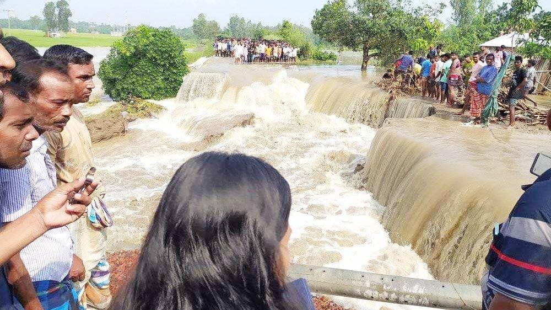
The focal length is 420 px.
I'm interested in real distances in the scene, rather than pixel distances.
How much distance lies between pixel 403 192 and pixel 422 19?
46.2ft

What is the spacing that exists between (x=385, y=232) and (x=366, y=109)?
6153mm

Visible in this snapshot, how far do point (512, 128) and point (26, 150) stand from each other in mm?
8652

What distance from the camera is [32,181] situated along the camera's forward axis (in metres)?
1.89

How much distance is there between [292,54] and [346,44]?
5454 mm

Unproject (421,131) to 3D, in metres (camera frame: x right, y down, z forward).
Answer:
(2.70, -0.44, 7.68)

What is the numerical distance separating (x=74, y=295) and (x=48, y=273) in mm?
205

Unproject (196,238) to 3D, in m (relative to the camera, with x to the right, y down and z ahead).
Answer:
(-0.19, 0.20, 0.98)

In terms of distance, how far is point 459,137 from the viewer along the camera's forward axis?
726 centimetres

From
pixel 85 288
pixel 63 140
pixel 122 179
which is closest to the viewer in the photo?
pixel 63 140

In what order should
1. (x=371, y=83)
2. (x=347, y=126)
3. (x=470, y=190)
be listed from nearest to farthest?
(x=470, y=190)
(x=347, y=126)
(x=371, y=83)

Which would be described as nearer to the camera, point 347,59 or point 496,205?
point 496,205

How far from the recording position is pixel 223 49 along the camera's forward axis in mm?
27094

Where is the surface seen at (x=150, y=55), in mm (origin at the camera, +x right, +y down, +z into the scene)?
(-4999, -3944, 16609)

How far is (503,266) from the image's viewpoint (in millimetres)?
1327

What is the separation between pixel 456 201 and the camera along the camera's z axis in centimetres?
487

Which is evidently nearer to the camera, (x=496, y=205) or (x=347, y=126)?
(x=496, y=205)

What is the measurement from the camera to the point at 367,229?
21.1 feet

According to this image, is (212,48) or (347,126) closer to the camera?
(347,126)

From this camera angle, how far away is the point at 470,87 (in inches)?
359

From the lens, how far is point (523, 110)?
9.14 meters

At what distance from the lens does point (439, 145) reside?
6551mm

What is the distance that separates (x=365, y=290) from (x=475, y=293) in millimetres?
572
